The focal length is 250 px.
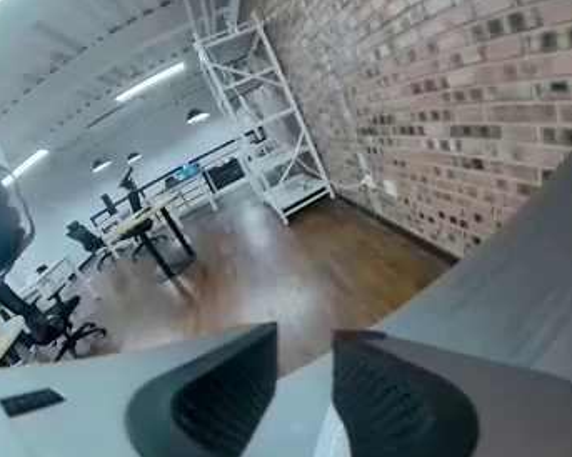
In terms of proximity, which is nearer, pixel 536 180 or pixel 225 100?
pixel 536 180

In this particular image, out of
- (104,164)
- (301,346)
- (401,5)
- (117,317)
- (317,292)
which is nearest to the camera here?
(401,5)

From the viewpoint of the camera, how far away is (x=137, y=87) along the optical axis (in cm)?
336.1

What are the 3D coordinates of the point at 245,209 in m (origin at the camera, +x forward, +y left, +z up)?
(3.599, 0.578, 0.272)

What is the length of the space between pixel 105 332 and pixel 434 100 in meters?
3.215

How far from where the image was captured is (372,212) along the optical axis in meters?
1.870

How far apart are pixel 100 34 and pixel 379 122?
3.448 meters

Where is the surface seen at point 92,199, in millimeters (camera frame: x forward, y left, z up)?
(4597, 4063, 518)

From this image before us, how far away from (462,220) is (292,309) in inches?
42.60

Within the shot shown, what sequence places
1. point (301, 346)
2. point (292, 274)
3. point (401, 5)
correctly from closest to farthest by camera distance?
point (401, 5), point (301, 346), point (292, 274)

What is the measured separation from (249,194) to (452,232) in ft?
11.427

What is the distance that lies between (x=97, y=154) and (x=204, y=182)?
7.750ft

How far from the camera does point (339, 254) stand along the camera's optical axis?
5.899ft

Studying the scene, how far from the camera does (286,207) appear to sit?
2564 millimetres

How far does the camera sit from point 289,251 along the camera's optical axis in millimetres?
2143

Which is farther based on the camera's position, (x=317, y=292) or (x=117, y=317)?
(x=117, y=317)

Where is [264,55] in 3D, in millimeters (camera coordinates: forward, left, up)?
(2247, 252, 1776)

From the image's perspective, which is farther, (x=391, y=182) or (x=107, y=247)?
(x=107, y=247)

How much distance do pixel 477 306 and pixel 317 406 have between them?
0.708 ft

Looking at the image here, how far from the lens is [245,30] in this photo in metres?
1.861

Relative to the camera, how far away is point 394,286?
52.09 inches

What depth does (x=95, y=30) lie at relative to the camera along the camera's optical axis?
6.720 feet

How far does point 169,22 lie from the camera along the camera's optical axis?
7.851ft
